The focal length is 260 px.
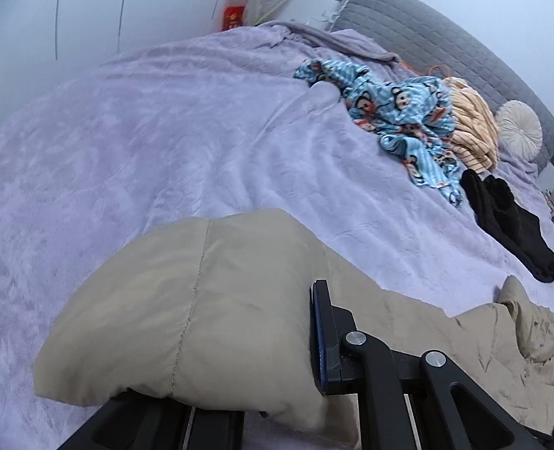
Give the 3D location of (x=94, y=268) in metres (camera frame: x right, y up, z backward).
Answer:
(-0.161, -0.038, -0.182)

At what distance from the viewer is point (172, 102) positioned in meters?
0.334

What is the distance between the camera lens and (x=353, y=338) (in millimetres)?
76

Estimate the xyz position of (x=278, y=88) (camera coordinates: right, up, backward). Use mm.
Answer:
(-2, 267, -456)

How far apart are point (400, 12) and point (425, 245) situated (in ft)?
4.712

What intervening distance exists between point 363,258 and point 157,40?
67.37 inches

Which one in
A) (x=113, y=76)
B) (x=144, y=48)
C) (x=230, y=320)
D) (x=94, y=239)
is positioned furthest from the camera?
(x=144, y=48)

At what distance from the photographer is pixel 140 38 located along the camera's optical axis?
1044 mm

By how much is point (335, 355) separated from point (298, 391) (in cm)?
1.6

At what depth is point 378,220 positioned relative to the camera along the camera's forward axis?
330 mm

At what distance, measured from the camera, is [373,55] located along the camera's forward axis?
2.794ft

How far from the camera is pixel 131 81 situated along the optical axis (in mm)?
340

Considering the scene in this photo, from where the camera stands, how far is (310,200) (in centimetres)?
31.7

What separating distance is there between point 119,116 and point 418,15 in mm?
1546

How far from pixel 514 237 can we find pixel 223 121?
27.27 inches

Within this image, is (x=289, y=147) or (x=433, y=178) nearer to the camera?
(x=289, y=147)

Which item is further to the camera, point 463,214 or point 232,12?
point 232,12

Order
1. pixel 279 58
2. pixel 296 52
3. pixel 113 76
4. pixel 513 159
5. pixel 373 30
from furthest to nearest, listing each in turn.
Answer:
pixel 373 30, pixel 513 159, pixel 296 52, pixel 279 58, pixel 113 76

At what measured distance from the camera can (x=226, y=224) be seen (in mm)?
130

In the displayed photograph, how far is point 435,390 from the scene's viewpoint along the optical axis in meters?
0.049

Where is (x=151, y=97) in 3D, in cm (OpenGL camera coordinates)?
(-19.8, 19.3, -32.8)

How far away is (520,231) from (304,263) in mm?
670

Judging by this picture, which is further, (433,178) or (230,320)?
(433,178)
